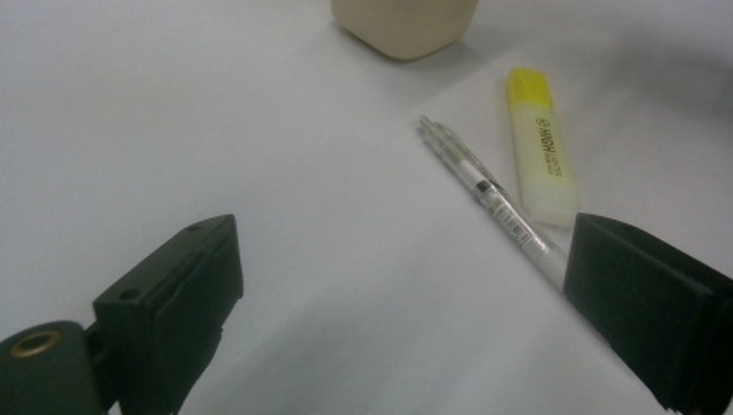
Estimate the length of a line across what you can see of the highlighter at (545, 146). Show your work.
Real size ≈ 2.3 cm
Opposite edges: (516, 150), (562, 144)
Size in pixels = √((562 − 516)² + (150 − 144)²) = 46 px
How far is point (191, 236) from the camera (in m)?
0.078
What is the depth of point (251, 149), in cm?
18.4
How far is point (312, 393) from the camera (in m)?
0.121
